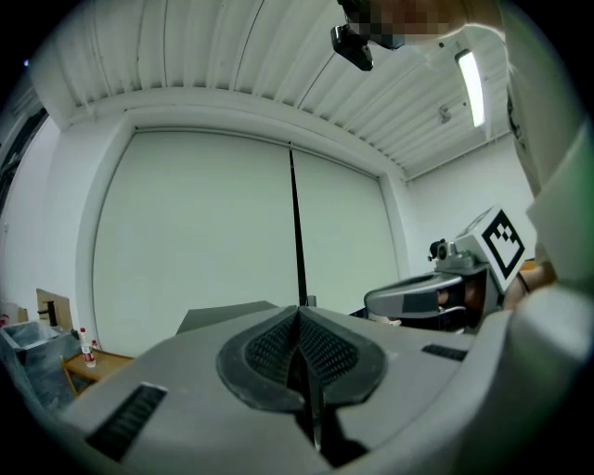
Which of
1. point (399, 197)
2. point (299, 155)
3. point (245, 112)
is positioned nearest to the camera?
point (245, 112)

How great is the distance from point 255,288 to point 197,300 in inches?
17.06

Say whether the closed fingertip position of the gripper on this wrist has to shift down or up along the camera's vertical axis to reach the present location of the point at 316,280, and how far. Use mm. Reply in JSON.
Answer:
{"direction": "down", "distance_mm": 351}

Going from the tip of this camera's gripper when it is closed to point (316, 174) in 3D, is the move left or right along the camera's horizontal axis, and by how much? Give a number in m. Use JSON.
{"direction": "right", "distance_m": 0.225}

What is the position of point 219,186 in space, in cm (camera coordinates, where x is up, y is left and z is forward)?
(42.5, 64.2, 105.0)

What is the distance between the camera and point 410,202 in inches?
93.82

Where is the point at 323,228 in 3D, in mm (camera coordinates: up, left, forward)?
(93, -282, 1434)

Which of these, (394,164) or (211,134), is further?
(394,164)

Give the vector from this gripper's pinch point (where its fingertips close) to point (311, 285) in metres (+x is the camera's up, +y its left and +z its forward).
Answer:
(-0.386, -0.131, 1.134)

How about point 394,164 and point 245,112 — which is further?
point 394,164

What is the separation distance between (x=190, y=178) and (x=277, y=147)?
957mm

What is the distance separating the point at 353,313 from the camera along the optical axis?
1.404 metres

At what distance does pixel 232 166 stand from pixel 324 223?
1057 mm

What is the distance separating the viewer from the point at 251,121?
3.721ft

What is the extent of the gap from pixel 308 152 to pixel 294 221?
96.0 centimetres

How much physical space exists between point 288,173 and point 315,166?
41.8 cm

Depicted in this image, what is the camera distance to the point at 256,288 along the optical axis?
1022 millimetres

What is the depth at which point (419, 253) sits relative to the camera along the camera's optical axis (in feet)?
6.918

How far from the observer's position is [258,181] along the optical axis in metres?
1.222

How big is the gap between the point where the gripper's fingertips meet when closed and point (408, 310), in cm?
11.1

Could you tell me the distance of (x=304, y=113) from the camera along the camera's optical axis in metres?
1.327

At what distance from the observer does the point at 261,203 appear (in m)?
1.191

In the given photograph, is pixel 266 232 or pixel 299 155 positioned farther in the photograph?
pixel 299 155

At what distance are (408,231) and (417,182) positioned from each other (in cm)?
133.8

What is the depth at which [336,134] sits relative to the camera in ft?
5.122

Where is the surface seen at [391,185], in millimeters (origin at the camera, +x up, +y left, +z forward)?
(902, -1625, 2050)

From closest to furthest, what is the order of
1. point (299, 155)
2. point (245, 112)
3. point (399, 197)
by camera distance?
point (245, 112)
point (299, 155)
point (399, 197)
